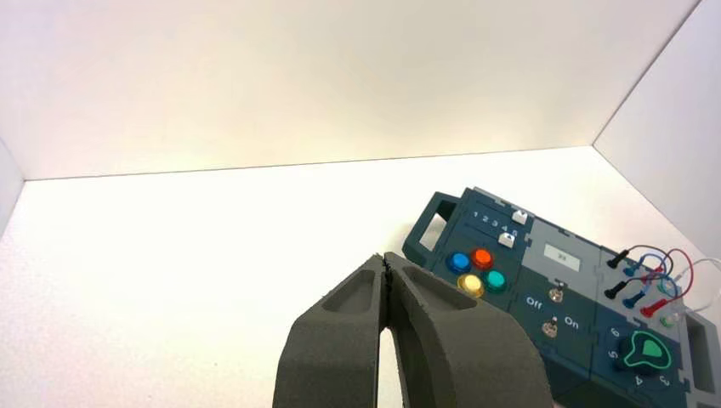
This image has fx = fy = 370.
1. Camera-to-box seen at column 587, row 273 range?
Roughly 19.2 in.
2. the depth at pixel column 570, row 100?
Maybe 29.7 in.
3. Is pixel column 171, row 187 farther from the camera than pixel column 560, row 195? Yes or no?
no
